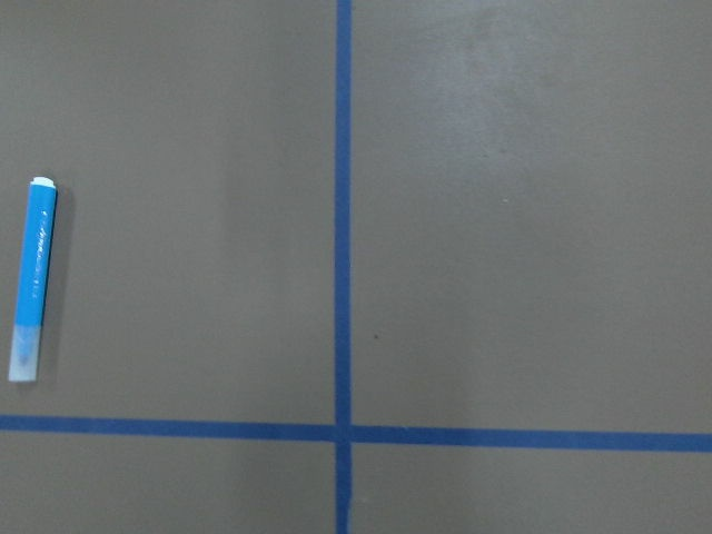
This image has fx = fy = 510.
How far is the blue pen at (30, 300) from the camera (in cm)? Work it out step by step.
Physical size ≈ 13.7 cm
Edge pixels: (21, 381), (44, 177)
Apparent size = √((44 − 21)² + (381 − 177)²) = 205 px
Depth = focal length × physical size ÷ apparent size = 510 × 13.7 ÷ 205 = 34.1 cm
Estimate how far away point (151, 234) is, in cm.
34.1
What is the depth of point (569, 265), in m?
0.306
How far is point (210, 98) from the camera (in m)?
0.348
